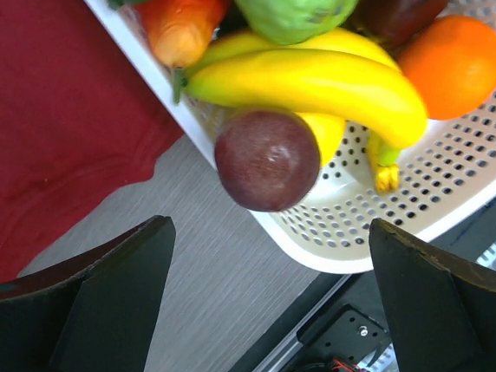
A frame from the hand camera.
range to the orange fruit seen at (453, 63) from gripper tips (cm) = 18
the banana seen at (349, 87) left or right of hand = right
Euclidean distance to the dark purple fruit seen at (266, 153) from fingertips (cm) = 4
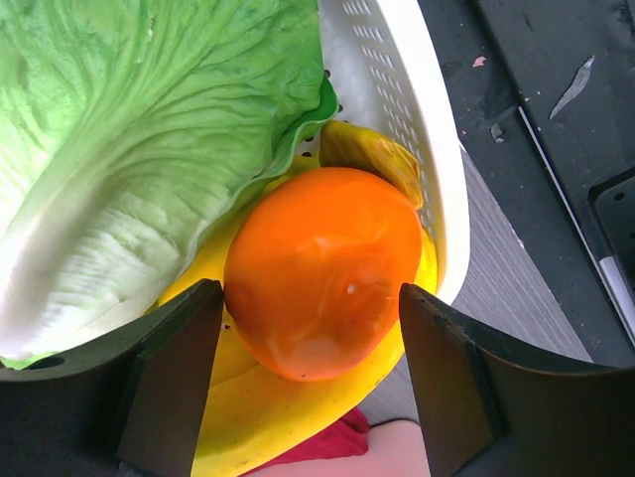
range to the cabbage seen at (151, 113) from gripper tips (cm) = 8
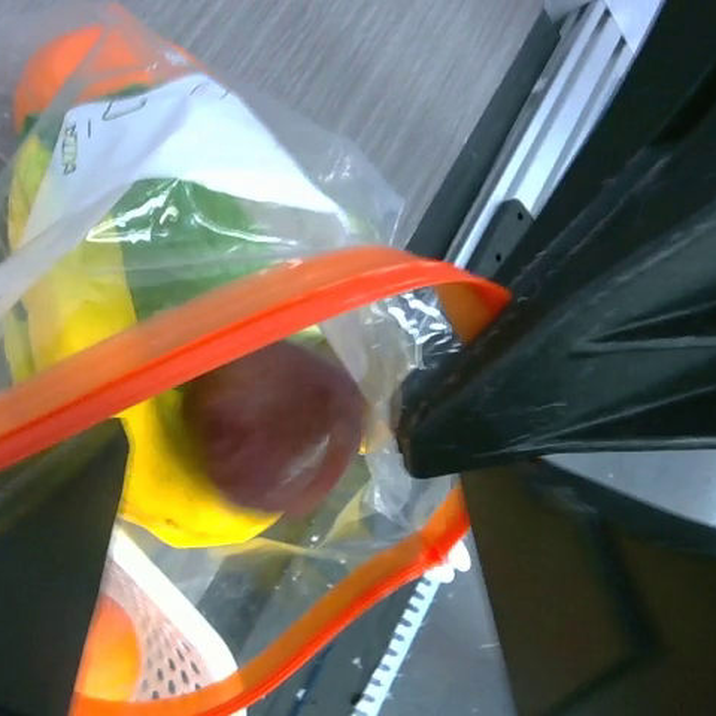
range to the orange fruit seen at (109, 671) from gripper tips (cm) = 16
